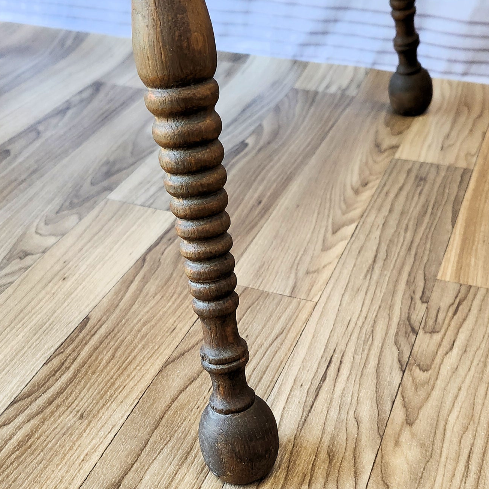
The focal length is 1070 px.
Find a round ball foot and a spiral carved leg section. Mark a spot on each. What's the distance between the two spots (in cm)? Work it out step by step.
Round ball foot: pixel (239, 443), depth: about 69.5 cm
Spiral carved leg section: pixel (211, 279), depth: about 66.0 cm
Difference in the image plane: about 10.9 cm
Depth difference = 69.5 - 66.0 = 3.5 cm
Total distance = sqrt(difference in the image plane^2 + depth difference^2) = sqrt(10.9^2 + 3.5^2) = 11.4 cm
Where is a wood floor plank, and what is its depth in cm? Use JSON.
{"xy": [321, 201], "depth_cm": 99.6}
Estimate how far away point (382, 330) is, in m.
0.82
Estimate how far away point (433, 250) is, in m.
0.91
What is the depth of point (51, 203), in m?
1.02
